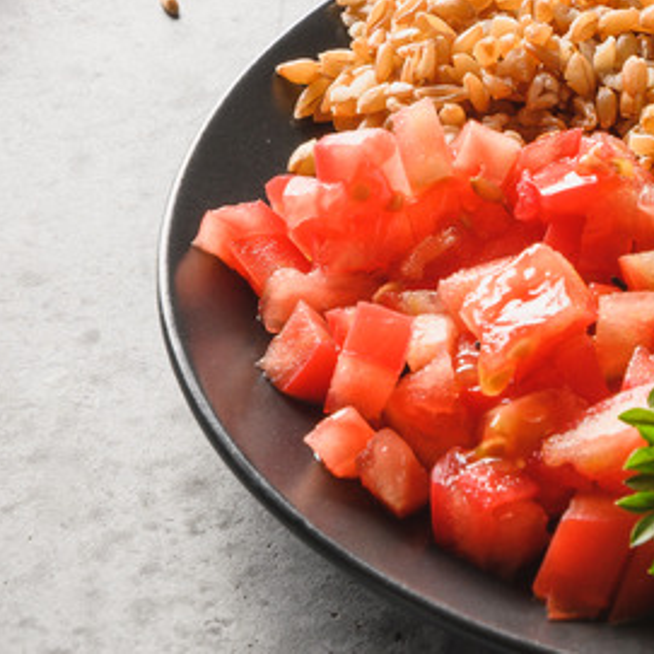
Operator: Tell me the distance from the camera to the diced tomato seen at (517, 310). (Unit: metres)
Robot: 0.443
